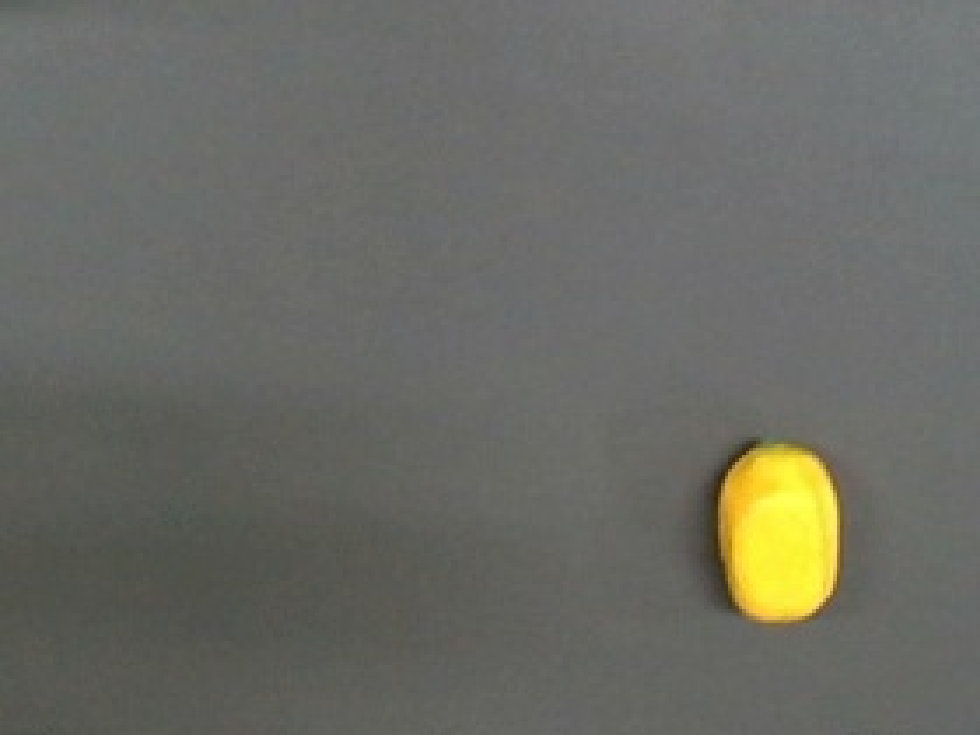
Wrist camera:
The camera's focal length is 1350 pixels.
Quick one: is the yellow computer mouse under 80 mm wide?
Yes.
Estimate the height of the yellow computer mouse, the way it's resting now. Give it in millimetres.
41 mm.
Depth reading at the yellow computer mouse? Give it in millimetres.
574 mm.
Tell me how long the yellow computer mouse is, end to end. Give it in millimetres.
76 mm.
